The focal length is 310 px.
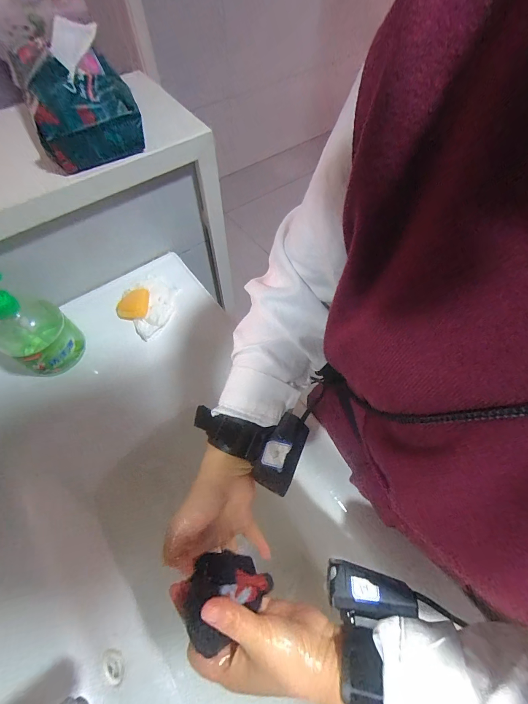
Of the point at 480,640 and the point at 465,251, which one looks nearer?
the point at 465,251

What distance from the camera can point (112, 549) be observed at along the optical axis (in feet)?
1.37

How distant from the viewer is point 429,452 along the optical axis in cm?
18.4

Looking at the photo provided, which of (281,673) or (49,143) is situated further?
(49,143)

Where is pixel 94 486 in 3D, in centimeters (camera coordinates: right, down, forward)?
(-24.8, 19.6, 44.5)

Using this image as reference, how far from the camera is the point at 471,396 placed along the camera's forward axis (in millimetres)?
154

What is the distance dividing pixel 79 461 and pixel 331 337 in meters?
0.42

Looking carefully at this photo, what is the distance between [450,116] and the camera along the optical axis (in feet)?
0.44

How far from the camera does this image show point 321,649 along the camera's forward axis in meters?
0.23

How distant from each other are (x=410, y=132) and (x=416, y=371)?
0.12 m

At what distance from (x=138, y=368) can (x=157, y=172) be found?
11.24 inches

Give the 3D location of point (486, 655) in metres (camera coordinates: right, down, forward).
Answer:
(0.151, 0.206, 0.208)

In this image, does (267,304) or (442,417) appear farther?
(267,304)

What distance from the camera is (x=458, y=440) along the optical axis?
165mm

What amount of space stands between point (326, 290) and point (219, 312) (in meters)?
0.27

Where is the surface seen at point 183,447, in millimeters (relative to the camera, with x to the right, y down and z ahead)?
(-133, 158, 504)

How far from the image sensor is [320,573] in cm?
41.0

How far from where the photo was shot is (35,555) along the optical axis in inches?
15.01

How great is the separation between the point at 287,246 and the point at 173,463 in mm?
387

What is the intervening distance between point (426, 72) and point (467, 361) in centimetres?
13.2

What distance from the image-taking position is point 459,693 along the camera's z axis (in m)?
0.19

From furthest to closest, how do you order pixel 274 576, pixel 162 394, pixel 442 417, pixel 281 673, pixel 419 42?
pixel 162 394 → pixel 274 576 → pixel 281 673 → pixel 442 417 → pixel 419 42

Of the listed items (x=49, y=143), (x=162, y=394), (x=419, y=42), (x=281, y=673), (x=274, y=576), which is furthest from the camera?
(x=162, y=394)
